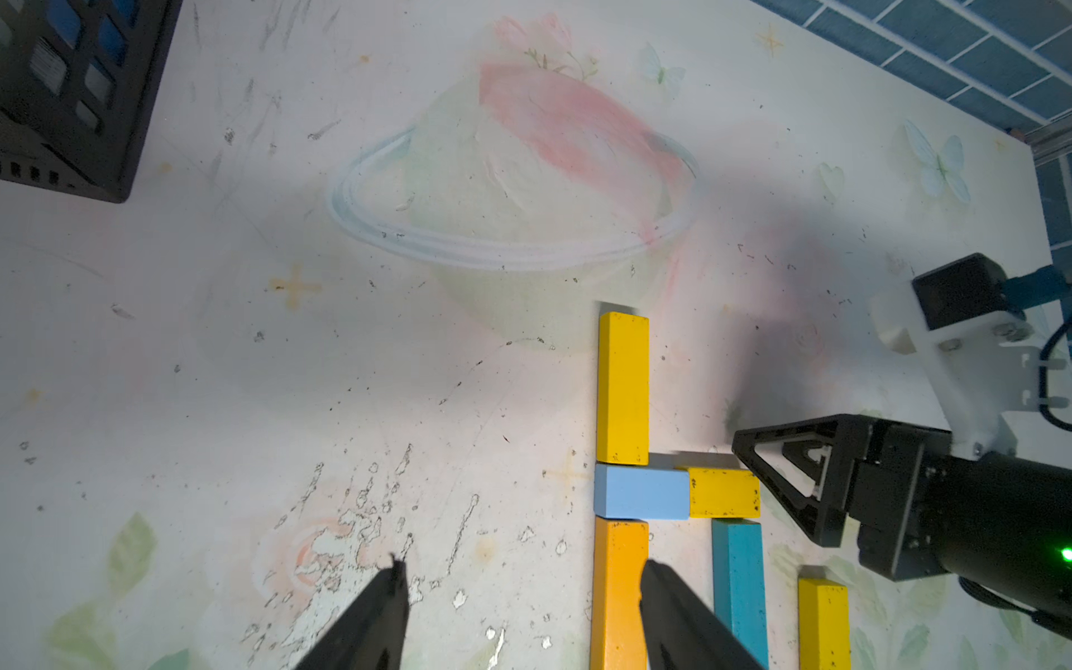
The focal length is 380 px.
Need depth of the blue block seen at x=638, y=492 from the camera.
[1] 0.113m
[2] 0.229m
[2] 0.229m
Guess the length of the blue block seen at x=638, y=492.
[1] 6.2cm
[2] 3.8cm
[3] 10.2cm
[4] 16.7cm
[1] 6.2cm
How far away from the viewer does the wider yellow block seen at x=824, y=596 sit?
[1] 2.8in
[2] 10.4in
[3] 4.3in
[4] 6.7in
[2] 10.4in
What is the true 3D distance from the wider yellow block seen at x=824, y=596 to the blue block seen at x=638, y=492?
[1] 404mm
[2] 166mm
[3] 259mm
[2] 166mm
